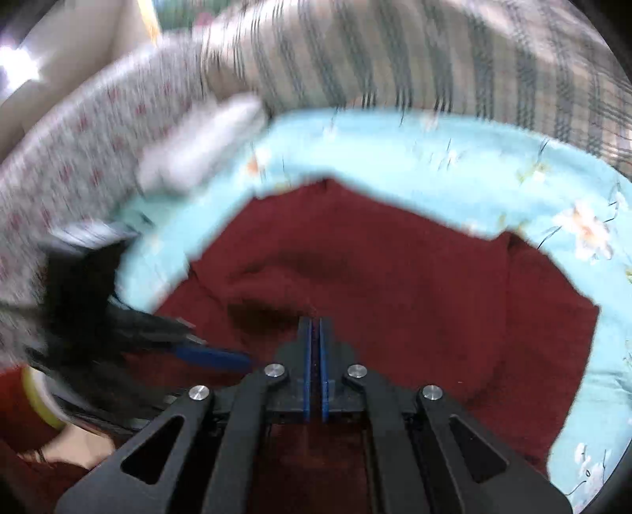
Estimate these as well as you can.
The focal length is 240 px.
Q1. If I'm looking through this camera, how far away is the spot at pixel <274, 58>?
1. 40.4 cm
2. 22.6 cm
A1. 1.

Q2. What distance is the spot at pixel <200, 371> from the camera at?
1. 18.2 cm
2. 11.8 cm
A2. 1.

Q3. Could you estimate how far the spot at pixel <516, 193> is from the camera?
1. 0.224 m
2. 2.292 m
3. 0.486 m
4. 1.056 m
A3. 1.

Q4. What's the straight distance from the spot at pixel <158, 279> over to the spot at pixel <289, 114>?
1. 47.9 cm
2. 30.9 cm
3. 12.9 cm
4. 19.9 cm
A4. 1.

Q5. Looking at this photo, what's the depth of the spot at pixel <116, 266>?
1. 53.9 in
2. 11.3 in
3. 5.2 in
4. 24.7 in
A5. 3.

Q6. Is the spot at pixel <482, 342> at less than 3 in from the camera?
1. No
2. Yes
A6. 1.

